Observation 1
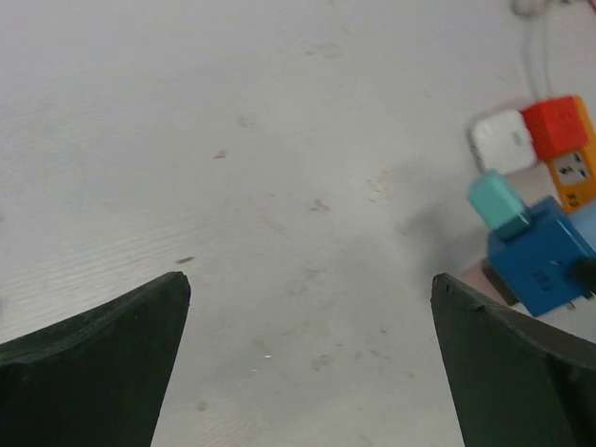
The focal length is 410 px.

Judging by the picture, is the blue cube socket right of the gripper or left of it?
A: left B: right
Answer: B
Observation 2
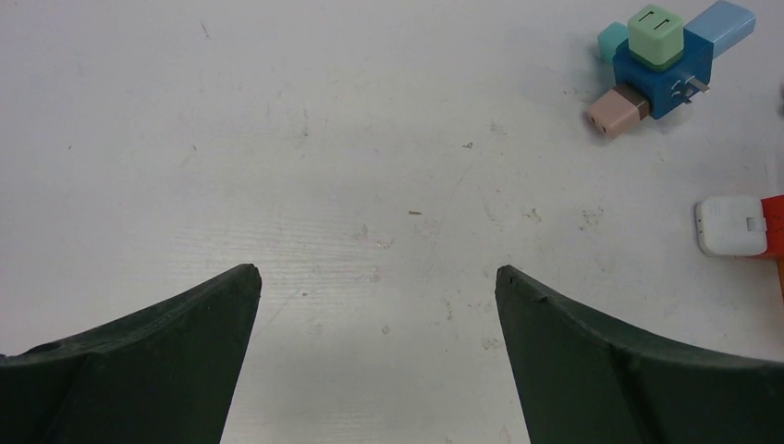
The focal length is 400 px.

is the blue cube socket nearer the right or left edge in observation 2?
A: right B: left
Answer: A
